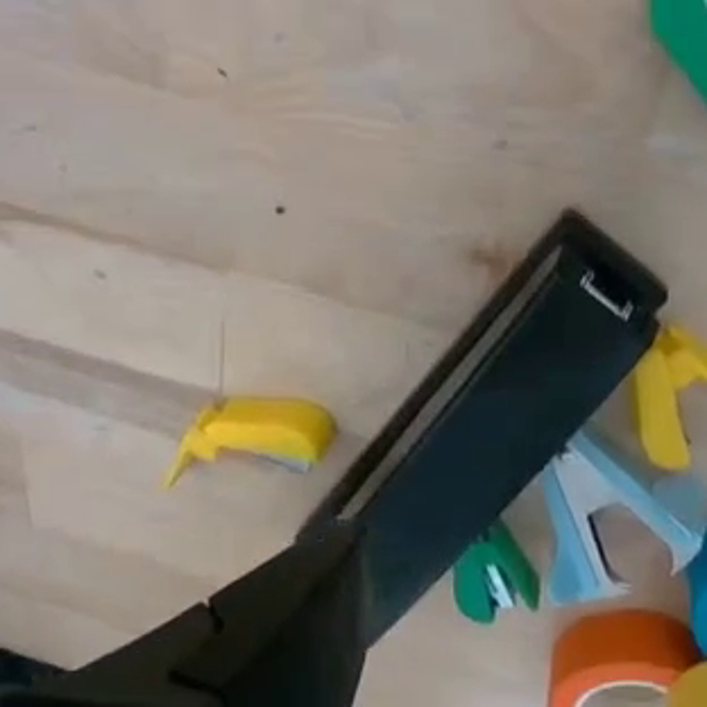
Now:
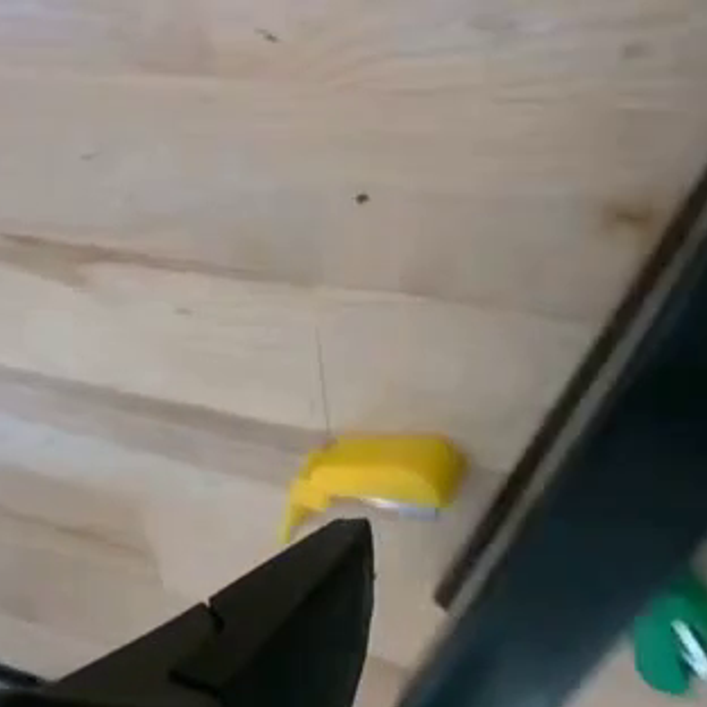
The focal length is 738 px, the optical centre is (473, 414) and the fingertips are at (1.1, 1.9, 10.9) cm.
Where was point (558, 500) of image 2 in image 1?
[416, 469]
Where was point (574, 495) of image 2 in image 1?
[428, 465]
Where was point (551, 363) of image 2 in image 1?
[414, 358]
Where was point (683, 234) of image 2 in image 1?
[523, 281]
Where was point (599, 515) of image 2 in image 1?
[445, 474]
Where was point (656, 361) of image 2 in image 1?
[495, 371]
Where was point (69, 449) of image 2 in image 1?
out of view
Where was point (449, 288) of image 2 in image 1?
[341, 291]
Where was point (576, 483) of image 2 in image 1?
[431, 457]
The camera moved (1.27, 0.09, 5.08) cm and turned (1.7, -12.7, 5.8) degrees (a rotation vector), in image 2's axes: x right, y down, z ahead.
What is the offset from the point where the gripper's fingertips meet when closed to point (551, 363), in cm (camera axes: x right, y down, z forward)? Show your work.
In image 1: (414, 358)
Lens distortion: small
Without the rotation = (414, 358) rotated by (-1.7, 12.7, -5.8) degrees = (574, 378)
Parallax in x = 574 - 551 = 23 px
Pixels from centre = 574 - 473 = 101 px
Depth = (focal length * move right - pixels from centre * move ahead) / parallax = (738 * 1.27 - 101 * 5.08) / 23 = (937.26 - 513.08) / 23 = 424.18 / 23 = 18.4 cm
Right of the camera = (x - centre x) * depth / focal length = (551 - 473) * 18.4 / 738 = 1.9 cm
Down from the camera = (y - centre y) * depth / focal length = (363 - 414) * 18.4 / 738 = -1.3 cm
From the fingertips = (right, down, depth) - fingertips = (1.9, -1.3, 18.4) - (1.1, 1.9, 10.9) = (0.8, -3.2, 7.5) cm
Between the fingers? no
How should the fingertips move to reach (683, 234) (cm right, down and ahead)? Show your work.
In image 1: (523, 281)
Lens distortion: small
Without the rotation = (523, 281) rotated by (-1.7, 12.7, -5.8) degrees = (678, 286)
Parallax in y = 286 - 234 = 52 px
Pixels from centre = 286 - 414 = -128 px
Depth = (focal length * move down - pixels from centre * move ahead) / parallax = (738 * 0.09 - (-128) * 5.08) / 52 = (66.42 - (-650.24)) / 52 = 716.66 / 52 = 13.8 cm
Right of the camera = (x - centre x) * depth / focal length = (683 - 473) * 13.8 / 738 = 3.9 cm
Down from the camera = (y - centre y) * depth / focal length = (234 - 414) * 13.8 / 738 = -3.4 cm
From the fingertips = (right, down, depth) - fingertips = (3.9, -3.4, 13.8) - (1.1, 1.9, 10.9) = (2.8, -5.3, 2.9) cm
Between the fingers? no
